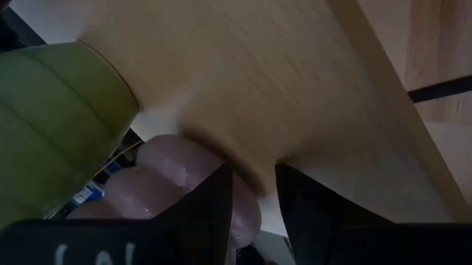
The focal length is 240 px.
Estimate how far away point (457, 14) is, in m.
0.144
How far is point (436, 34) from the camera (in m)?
0.155
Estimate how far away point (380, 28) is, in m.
0.171
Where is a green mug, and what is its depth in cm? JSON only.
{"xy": [69, 107], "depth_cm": 12.1}
